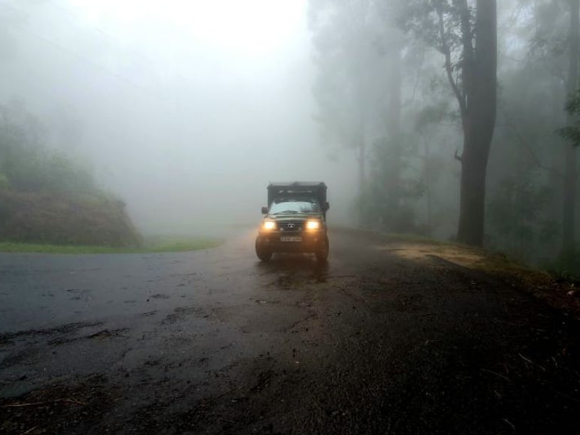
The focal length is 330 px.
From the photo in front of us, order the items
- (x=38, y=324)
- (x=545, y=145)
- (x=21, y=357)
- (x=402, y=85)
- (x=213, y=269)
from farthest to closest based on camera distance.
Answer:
(x=402, y=85) → (x=545, y=145) → (x=213, y=269) → (x=38, y=324) → (x=21, y=357)

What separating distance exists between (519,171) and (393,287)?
20746 millimetres

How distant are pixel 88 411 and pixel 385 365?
2.62 metres

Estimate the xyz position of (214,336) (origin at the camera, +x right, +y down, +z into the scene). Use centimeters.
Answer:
(-92, 147, 411)

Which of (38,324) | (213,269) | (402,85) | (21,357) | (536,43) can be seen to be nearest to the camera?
(21,357)

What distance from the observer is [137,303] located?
18.2 feet

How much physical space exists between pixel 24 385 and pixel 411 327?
415 centimetres

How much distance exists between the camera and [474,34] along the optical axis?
12.8m

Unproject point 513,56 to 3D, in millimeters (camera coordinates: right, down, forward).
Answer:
(19048, -13767, 28345)

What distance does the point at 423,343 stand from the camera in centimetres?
381

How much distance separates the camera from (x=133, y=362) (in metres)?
3.43

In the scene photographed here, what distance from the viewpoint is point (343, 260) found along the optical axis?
9.56 m

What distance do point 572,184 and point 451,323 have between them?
70.0ft

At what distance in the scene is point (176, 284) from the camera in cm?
687

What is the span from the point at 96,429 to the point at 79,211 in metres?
13.9

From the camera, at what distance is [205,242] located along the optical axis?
15570 millimetres

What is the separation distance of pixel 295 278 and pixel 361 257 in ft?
11.3

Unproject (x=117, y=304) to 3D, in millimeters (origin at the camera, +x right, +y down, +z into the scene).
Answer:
(-2831, 1433, 5462)

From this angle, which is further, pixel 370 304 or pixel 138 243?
pixel 138 243

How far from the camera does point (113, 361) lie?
345cm

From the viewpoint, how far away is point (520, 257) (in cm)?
1949

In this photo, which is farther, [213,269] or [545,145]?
[545,145]

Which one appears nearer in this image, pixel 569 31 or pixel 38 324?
pixel 38 324
